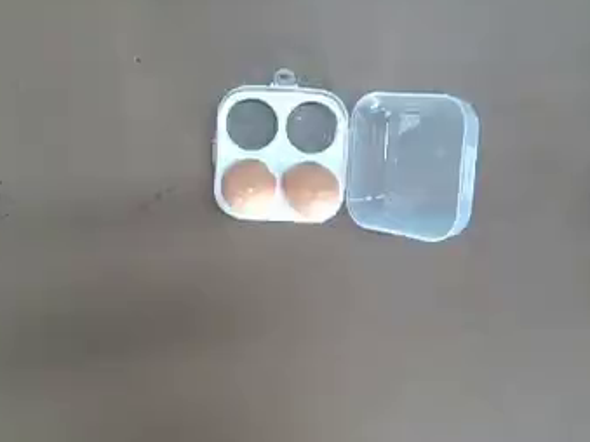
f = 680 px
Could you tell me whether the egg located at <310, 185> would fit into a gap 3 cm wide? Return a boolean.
false
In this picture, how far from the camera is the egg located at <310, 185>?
51.0 cm
